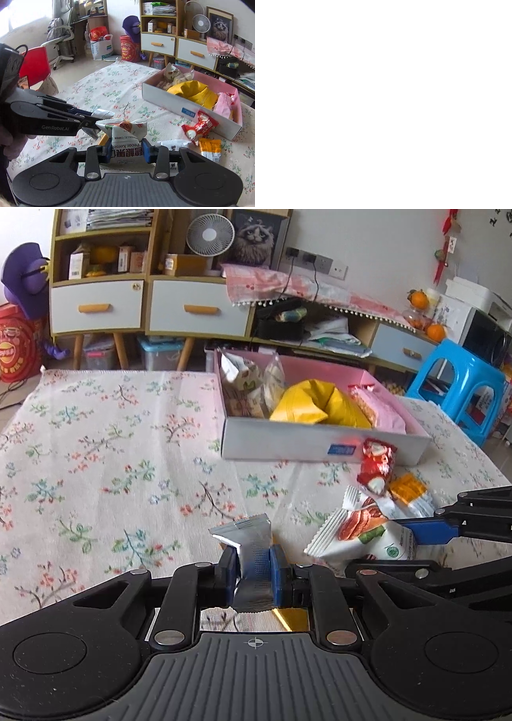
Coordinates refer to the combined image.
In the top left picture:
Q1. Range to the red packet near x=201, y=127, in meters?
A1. 0.186 m

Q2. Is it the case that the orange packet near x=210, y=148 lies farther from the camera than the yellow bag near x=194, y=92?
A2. no

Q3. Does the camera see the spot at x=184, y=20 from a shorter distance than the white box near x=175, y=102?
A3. no

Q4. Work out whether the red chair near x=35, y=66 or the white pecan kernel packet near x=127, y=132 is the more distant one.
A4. the red chair

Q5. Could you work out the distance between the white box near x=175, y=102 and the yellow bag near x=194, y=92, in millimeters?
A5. 66 mm

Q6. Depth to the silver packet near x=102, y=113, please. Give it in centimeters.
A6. 19.0 cm

